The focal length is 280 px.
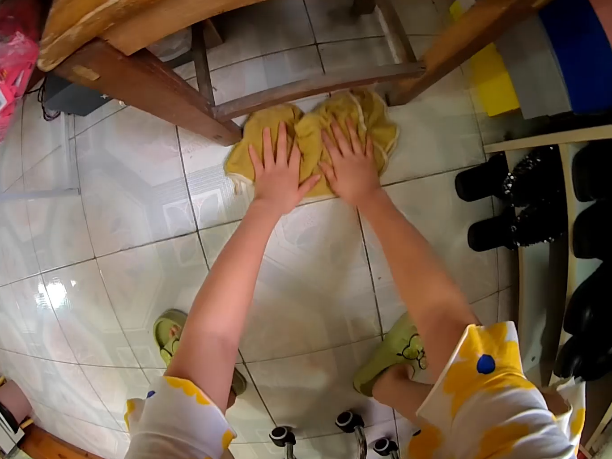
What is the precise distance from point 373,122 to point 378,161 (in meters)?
0.07

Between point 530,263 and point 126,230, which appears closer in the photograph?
point 530,263

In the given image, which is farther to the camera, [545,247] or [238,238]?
[545,247]

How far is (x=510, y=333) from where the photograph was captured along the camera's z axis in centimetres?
19.2

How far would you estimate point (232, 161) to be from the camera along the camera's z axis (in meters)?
0.47

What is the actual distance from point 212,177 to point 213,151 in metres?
0.05

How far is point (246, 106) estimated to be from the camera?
0.988ft

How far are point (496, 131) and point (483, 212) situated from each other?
0.18 meters

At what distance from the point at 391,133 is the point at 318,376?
52.9 centimetres

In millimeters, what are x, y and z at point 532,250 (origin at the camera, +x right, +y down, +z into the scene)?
(430, 47, 396)

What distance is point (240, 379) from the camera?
54.4cm

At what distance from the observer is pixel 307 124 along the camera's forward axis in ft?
1.38

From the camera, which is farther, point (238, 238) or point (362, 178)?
point (362, 178)

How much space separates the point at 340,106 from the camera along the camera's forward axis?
44.7 cm

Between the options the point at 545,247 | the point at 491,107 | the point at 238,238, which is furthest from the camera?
the point at 491,107

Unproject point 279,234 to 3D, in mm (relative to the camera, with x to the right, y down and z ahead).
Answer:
(-49, 9, 506)

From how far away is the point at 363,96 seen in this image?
0.45 meters

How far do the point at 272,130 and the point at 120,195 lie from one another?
13.84 inches

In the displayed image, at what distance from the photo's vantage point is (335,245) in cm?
50.5

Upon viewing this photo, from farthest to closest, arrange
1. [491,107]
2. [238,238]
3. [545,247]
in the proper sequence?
[491,107]
[545,247]
[238,238]

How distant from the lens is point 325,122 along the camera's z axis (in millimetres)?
446

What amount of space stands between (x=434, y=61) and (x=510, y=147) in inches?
10.26

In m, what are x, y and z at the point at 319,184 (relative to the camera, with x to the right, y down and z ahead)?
(0.022, -0.077, 0.472)
